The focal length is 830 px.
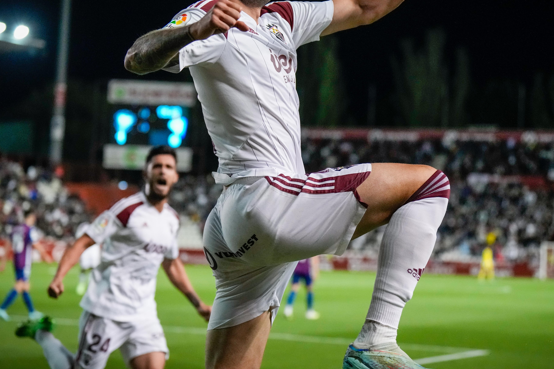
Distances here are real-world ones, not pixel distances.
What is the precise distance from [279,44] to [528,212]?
39.6m

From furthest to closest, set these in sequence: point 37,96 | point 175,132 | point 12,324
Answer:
point 37,96 > point 175,132 > point 12,324

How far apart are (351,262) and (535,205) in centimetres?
1064

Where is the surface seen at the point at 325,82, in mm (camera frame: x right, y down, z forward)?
(3499, -7298, 59115)

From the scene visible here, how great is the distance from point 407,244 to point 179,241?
37.9 metres

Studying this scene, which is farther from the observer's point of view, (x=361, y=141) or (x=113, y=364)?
(x=361, y=141)

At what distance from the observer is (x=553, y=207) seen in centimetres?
4129

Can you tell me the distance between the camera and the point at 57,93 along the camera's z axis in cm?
3520

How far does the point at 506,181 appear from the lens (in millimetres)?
45252

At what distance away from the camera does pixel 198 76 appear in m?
3.57

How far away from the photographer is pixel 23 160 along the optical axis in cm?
4744

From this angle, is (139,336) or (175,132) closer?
(139,336)

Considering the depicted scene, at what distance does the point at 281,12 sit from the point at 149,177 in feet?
12.1

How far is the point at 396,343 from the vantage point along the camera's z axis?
3.35 meters

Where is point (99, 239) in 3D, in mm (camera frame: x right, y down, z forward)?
(-1576, 486, 7430)

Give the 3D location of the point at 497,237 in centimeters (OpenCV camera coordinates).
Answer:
(1004, 241, 3773)

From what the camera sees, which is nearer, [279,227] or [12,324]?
[279,227]

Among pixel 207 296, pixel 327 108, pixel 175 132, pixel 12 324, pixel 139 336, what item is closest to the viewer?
pixel 139 336

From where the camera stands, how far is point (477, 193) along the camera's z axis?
1725 inches

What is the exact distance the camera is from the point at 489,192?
1718 inches

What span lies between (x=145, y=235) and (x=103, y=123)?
38.8 m

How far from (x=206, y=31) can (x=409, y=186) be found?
41.0 inches

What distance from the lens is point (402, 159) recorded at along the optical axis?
152ft
